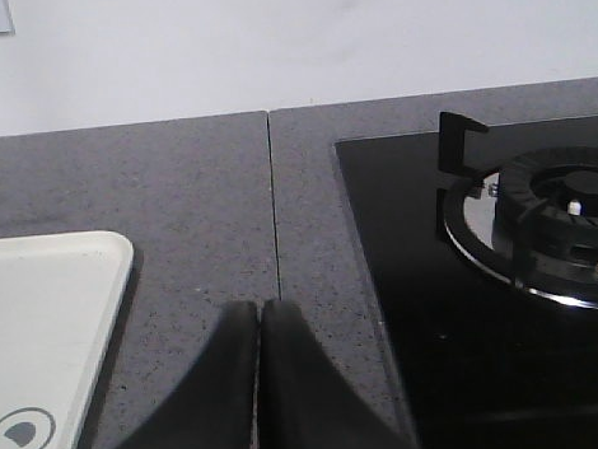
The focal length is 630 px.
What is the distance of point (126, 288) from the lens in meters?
0.423

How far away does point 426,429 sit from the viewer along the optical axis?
30.6 cm

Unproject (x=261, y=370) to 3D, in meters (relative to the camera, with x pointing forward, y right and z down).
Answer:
(0.100, -0.006, 0.023)

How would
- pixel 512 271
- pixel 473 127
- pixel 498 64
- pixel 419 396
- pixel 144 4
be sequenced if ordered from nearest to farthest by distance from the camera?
pixel 419 396
pixel 512 271
pixel 473 127
pixel 144 4
pixel 498 64

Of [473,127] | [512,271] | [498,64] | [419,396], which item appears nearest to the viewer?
[419,396]

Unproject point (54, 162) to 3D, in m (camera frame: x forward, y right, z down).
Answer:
(0.611, -0.243, -0.062)

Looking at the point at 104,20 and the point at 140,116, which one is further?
the point at 140,116

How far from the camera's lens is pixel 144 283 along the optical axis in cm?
42.8

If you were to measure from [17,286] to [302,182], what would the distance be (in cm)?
23.5

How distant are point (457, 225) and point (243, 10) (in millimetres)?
316

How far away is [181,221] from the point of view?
492 mm

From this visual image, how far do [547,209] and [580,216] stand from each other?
0.060 feet

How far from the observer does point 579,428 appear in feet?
0.993

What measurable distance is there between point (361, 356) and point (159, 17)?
413mm

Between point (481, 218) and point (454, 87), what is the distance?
0.891 feet

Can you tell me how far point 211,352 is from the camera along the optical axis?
9.4 centimetres

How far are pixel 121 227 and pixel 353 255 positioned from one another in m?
0.188

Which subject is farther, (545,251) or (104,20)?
(104,20)

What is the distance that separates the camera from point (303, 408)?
0.081 metres

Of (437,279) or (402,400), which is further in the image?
(437,279)

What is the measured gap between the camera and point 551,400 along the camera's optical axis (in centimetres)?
31.7

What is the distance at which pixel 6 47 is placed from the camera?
613mm

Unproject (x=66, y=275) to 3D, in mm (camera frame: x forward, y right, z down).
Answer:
(439, -163, 36)
